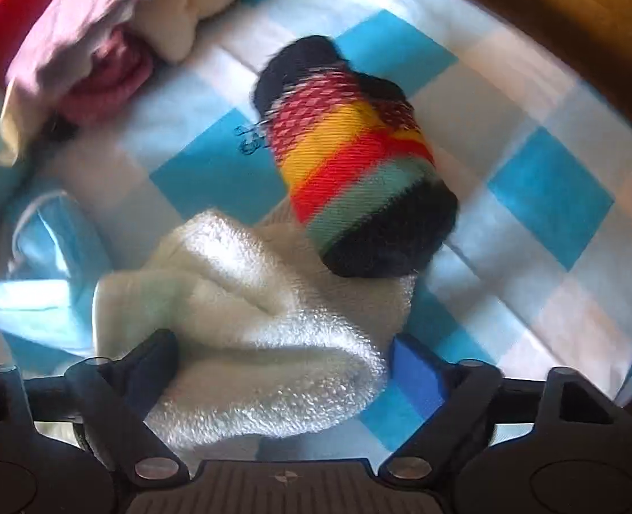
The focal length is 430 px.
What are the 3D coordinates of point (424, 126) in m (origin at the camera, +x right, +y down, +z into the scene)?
(0.053, -0.062, 0.194)

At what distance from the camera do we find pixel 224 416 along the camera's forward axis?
122mm

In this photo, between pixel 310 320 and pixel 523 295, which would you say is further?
pixel 523 295

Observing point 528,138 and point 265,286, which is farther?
point 528,138

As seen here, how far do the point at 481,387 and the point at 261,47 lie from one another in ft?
0.67

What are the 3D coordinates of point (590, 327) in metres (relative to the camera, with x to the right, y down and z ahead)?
(0.120, 0.031, 0.156)

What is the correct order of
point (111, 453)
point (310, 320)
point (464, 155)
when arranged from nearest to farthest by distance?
1. point (111, 453)
2. point (310, 320)
3. point (464, 155)

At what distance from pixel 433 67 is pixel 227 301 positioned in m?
0.16

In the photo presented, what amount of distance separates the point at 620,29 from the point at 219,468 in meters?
0.65

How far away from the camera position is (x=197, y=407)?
0.401 feet

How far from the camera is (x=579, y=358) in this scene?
15.2 centimetres

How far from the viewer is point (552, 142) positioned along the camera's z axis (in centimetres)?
18.7

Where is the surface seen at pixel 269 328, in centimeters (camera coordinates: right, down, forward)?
(-1.4, 2.2, 12.9)

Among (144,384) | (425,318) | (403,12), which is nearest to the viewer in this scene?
(144,384)

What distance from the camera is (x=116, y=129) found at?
0.21 metres

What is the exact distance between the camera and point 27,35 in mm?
166

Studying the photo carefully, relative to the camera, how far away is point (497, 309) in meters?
0.16

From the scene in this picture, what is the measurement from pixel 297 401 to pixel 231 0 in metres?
0.23

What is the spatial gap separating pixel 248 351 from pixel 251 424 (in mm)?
23

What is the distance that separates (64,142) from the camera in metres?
0.21

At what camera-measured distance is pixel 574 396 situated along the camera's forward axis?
0.274 feet

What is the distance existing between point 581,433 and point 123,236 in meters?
0.19

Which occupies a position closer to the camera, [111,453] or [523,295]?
[111,453]
